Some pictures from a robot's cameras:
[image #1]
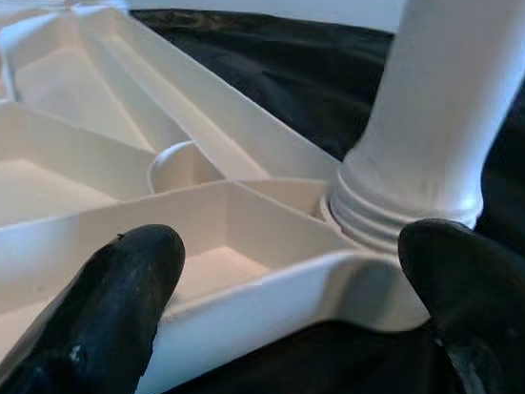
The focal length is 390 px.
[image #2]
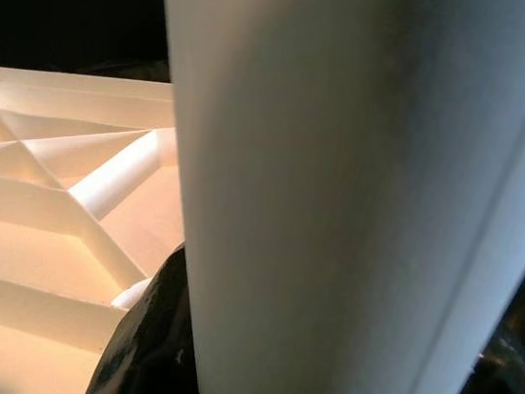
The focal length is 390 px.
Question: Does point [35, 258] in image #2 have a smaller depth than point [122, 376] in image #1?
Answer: Nope

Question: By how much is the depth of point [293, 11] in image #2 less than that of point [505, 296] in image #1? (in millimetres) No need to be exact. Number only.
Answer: 29

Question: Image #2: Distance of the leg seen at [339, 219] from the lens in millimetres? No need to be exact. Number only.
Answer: 46

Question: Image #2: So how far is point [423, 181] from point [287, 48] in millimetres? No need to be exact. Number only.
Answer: 21

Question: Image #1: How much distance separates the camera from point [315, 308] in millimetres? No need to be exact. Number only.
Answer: 125

